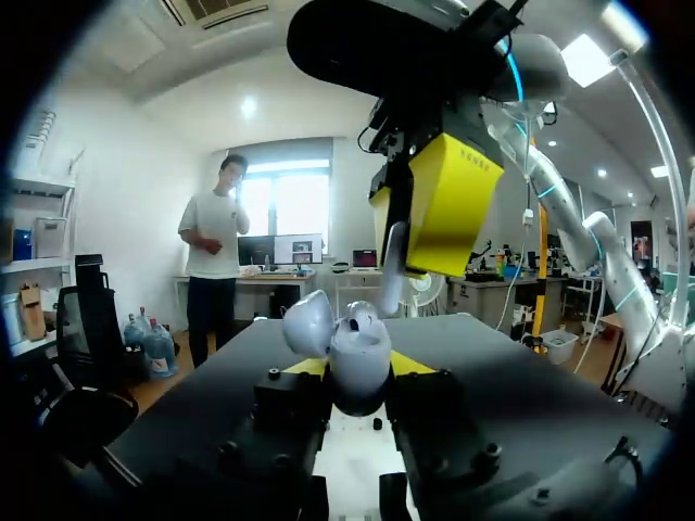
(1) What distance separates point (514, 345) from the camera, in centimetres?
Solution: around 40.5 centimetres
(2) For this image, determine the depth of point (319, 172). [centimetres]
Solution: around 293.7 centimetres
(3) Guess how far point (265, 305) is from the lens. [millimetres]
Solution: around 2826 millimetres
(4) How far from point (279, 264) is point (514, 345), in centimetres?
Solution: around 251.9 centimetres
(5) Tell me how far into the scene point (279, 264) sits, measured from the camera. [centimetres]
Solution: around 257.2 centimetres
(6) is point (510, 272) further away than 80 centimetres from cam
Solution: yes
